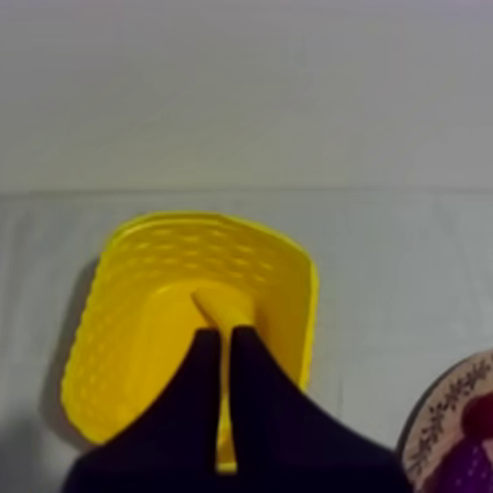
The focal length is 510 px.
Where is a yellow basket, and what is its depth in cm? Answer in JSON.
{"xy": [176, 253], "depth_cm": 50.0}
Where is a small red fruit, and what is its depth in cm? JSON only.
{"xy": [491, 409], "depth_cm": 45.0}
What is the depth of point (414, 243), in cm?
60.4
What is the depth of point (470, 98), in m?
0.518
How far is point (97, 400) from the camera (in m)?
0.415
